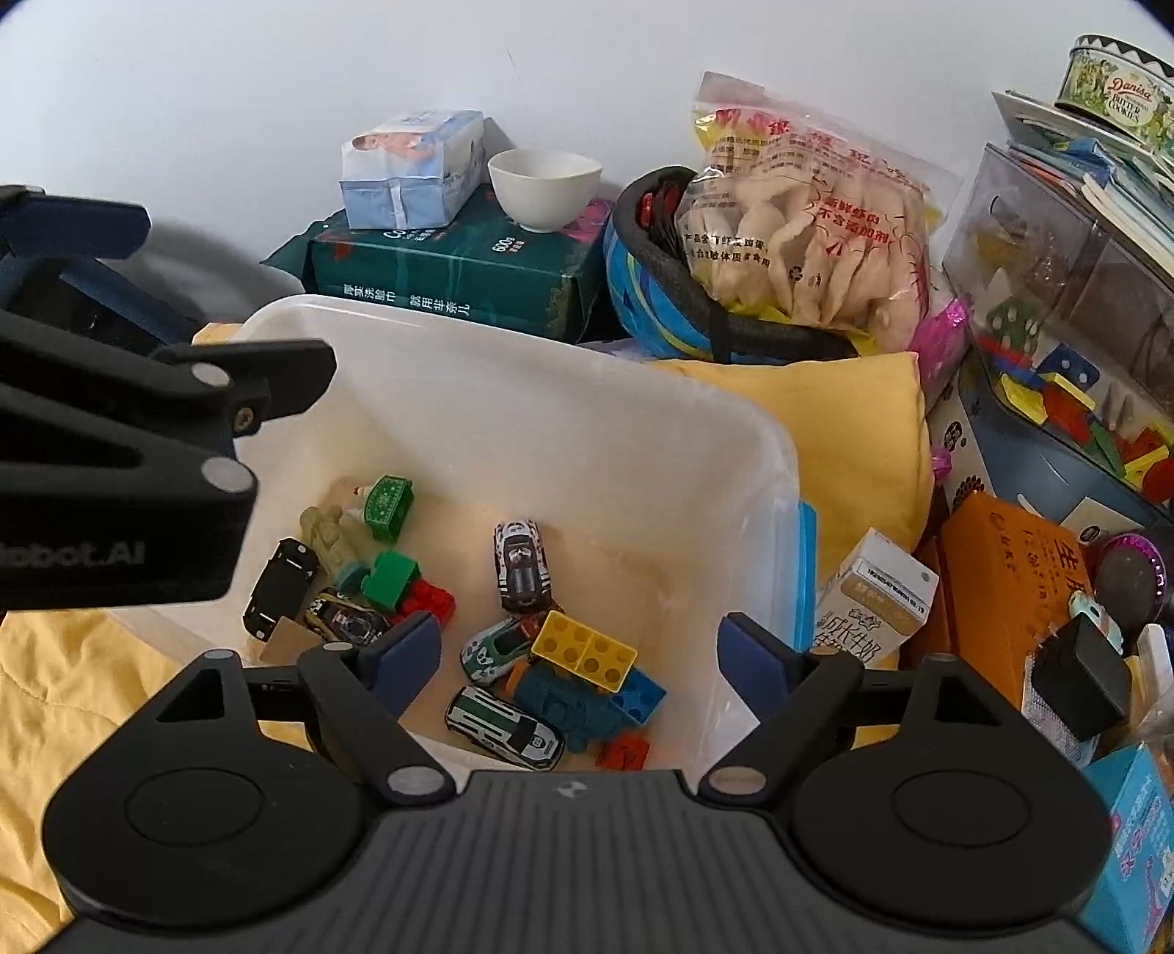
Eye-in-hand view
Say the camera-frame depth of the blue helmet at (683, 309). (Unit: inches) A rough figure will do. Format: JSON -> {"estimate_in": 15}
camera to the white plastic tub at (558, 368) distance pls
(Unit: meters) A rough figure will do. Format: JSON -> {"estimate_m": 0.24}
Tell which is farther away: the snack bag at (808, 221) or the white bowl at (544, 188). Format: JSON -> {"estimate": "white bowl"}
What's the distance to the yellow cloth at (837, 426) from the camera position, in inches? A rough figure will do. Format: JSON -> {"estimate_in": 13}
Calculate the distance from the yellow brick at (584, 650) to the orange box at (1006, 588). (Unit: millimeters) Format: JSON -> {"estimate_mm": 266}
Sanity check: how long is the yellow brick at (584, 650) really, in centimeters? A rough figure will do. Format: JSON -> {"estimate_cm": 5}
